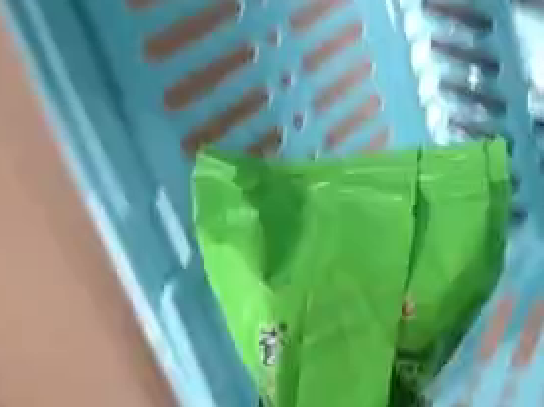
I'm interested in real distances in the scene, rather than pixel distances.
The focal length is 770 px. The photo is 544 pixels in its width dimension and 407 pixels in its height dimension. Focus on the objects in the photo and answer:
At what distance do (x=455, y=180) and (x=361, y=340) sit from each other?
0.03m

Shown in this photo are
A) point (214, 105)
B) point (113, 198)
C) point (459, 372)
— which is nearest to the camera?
point (113, 198)

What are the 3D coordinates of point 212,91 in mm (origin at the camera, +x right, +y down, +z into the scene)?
(-20, -40, 280)

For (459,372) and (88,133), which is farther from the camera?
(459,372)

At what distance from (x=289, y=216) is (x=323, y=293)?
0.051 feet

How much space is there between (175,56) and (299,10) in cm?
6.6

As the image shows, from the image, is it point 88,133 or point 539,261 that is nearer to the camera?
point 88,133

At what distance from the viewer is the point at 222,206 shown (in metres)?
0.14

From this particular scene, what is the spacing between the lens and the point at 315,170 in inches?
5.48

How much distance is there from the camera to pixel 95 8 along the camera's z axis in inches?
9.42

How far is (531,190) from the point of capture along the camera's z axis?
37.3 cm

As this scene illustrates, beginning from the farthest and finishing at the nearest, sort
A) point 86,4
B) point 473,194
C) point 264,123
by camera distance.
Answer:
point 264,123 → point 86,4 → point 473,194

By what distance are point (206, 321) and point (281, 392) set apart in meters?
0.17

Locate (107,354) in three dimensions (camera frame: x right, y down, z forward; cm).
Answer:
(-14.5, 13.6, 73.1)

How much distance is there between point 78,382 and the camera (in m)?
0.79

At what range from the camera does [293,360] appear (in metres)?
0.13

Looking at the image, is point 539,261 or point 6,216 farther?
point 6,216

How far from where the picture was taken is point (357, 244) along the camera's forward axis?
0.13 metres

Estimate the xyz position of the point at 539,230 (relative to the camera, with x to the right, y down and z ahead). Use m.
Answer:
(0.137, 0.014, 0.380)

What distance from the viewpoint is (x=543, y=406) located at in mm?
321

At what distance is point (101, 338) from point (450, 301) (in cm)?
62.9

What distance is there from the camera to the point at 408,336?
0.411 ft
